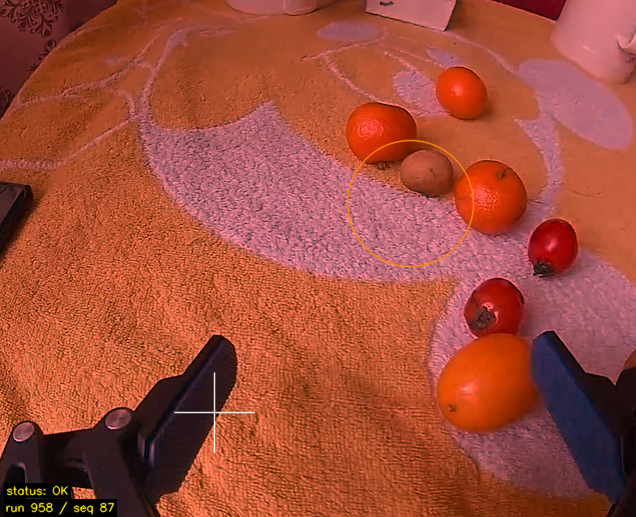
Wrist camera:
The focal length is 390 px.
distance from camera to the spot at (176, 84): 25.2 cm
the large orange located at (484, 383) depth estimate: 11.9 cm
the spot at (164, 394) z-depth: 8.5 cm
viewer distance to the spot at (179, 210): 19.5 cm
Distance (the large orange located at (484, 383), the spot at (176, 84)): 27.1 cm
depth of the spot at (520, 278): 18.0 cm
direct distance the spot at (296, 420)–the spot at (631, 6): 50.4 cm
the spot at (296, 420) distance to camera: 13.8 cm
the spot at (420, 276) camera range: 18.1 cm
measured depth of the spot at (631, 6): 25.1 cm
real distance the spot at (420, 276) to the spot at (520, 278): 5.6 cm
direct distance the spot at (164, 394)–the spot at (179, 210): 12.9 cm
